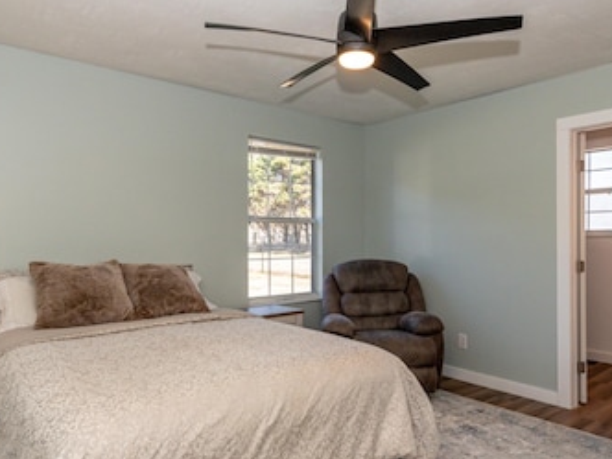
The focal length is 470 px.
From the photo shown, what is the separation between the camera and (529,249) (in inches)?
153

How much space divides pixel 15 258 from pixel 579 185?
4141mm

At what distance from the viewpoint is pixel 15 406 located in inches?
66.0

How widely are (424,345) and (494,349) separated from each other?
81cm

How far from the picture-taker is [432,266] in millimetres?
4603

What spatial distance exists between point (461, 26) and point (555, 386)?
2986 millimetres

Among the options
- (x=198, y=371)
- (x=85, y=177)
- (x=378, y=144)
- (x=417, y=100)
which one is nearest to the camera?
(x=198, y=371)

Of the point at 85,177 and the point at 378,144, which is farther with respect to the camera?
the point at 378,144

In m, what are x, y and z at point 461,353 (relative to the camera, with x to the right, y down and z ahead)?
(1.44, 1.15, 4.35)

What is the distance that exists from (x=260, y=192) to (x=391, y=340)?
1.79 metres

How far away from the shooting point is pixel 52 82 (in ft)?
10.6

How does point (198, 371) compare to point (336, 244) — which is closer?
point (198, 371)

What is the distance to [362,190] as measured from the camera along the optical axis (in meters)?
5.24

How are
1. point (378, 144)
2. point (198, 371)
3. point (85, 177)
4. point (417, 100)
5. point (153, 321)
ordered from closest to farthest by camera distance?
1. point (198, 371)
2. point (153, 321)
3. point (85, 177)
4. point (417, 100)
5. point (378, 144)

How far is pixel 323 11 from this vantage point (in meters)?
2.59

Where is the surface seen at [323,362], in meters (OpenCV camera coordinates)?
(0.07, 0.58, 2.02)

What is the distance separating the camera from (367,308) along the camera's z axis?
4.28m

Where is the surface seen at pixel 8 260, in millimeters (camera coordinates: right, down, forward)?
(-1921, 207, 3023)

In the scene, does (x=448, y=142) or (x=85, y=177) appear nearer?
(x=85, y=177)

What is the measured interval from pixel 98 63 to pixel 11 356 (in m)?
2.17

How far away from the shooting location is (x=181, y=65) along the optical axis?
11.2ft

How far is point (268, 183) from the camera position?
4.52 metres

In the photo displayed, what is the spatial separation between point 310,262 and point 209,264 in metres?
1.25
